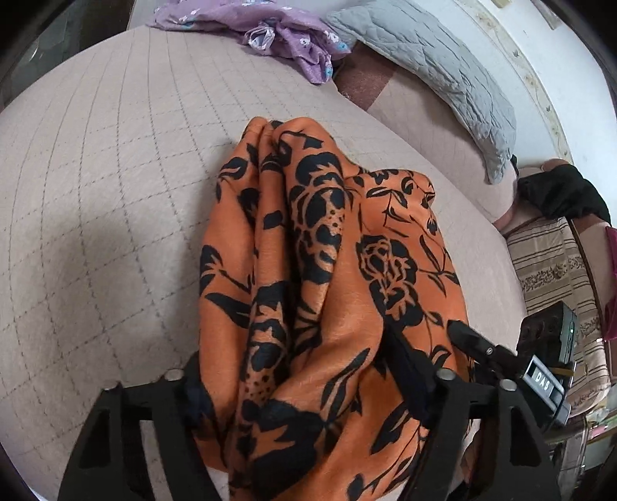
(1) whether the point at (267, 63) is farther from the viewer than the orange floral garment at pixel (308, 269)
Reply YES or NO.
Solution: YES
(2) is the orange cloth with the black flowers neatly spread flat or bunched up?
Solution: it's bunched up with loose folds.
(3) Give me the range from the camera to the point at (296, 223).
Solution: 10.0cm
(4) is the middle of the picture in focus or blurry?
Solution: mostly in focus
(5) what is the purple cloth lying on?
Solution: it's lying on the beige quilted surface.
